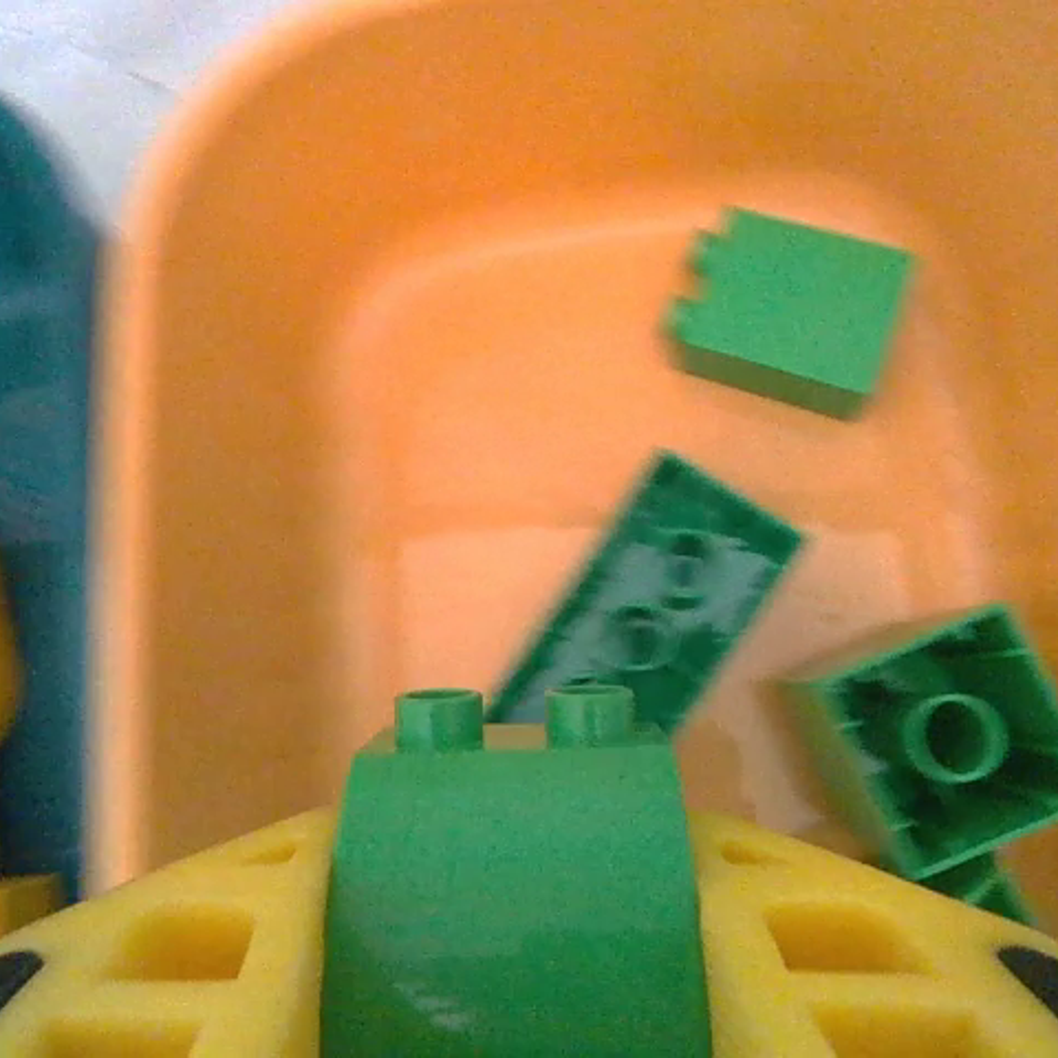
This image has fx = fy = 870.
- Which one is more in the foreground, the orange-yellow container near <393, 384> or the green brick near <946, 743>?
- the green brick
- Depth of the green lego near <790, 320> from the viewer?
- 172 mm
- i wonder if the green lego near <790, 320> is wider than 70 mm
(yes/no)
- no
